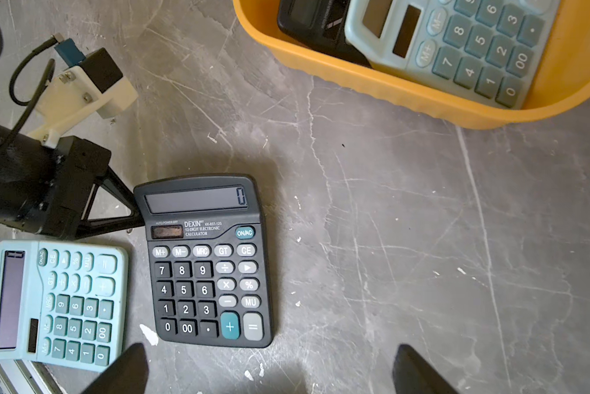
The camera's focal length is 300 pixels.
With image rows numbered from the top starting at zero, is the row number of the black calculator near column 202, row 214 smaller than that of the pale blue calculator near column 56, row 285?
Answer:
yes
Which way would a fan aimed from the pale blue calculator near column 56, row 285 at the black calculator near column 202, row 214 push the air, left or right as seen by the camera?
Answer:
right
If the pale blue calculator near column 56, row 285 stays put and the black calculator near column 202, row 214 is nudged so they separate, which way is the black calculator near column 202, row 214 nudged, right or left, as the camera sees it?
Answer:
right
